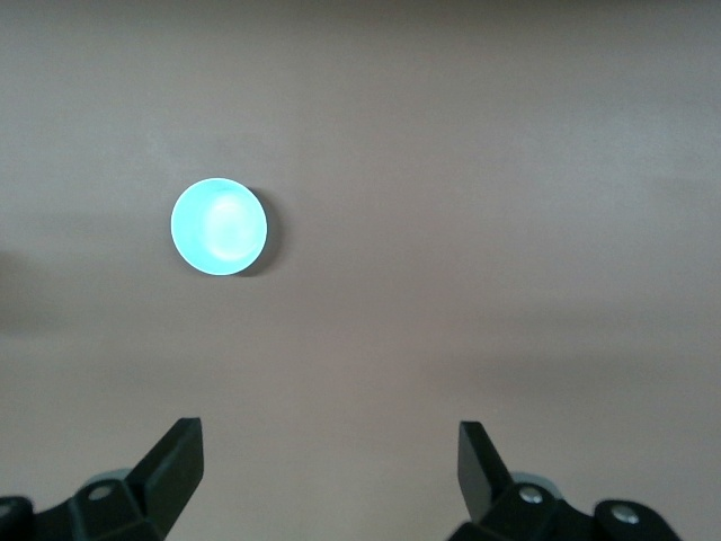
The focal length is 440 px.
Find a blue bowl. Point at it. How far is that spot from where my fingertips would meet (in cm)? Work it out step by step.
Where the fingertips would meet: pixel (334, 431), depth ≈ 16.4 cm
Blue bowl: pixel (219, 224), depth ≈ 57.9 cm
Ahead = object depth − fingertip depth = 57.9 − 16.4 = 41.5 cm
Right of the fingertips ≈ -18.1 cm
Down from the fingertips ≈ -12.3 cm
Total distance = √(ahead² + right² + down²) = √(41.5² + (-18.1)² + (-12.3)²) = 46.9 cm
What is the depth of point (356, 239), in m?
0.586
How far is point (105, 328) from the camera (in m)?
0.605
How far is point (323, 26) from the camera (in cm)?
55.1
